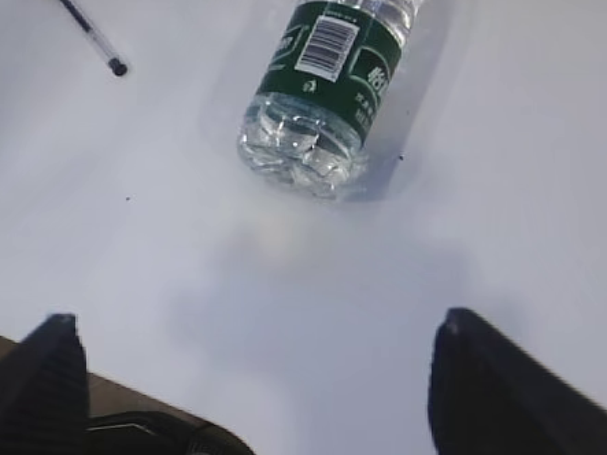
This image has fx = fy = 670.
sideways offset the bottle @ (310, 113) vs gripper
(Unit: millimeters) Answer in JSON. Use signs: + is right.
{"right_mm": 30}
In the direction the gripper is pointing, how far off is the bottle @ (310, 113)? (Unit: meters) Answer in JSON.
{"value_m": 0.199}
